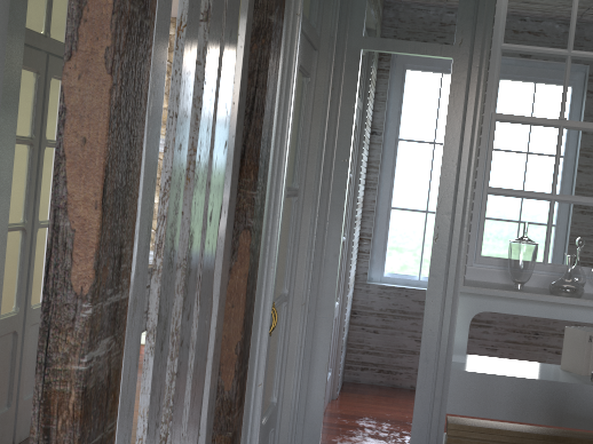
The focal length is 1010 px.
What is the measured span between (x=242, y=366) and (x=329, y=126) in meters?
1.69

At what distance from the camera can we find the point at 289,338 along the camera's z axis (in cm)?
407

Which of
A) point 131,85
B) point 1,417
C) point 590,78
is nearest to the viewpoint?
point 131,85

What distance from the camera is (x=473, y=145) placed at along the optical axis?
162 inches

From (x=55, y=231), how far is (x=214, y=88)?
890 millimetres

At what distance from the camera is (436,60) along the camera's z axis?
7.96 metres

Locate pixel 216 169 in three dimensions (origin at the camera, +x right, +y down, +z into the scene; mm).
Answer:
(-178, -117, 2301)

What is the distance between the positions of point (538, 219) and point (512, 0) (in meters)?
0.97

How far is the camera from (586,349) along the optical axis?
4310 mm

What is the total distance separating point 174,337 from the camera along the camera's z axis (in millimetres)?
2089

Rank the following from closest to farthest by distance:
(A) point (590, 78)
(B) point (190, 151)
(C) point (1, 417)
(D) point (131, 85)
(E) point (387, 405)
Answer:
(D) point (131, 85) < (B) point (190, 151) < (A) point (590, 78) < (C) point (1, 417) < (E) point (387, 405)

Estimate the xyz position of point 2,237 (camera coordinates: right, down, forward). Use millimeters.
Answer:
(-1348, 72, 4770)

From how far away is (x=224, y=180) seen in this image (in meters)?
2.49

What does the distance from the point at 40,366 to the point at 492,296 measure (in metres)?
3.20

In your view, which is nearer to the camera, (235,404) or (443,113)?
(235,404)

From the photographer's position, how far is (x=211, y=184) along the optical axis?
88.8 inches

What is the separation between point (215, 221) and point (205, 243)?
10 centimetres

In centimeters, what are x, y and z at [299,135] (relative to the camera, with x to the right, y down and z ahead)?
(1, -33, 391)

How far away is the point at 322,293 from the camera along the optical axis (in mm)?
4218

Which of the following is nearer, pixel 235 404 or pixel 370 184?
pixel 235 404

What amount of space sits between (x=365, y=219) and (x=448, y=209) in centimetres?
381

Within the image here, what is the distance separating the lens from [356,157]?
7.14 metres
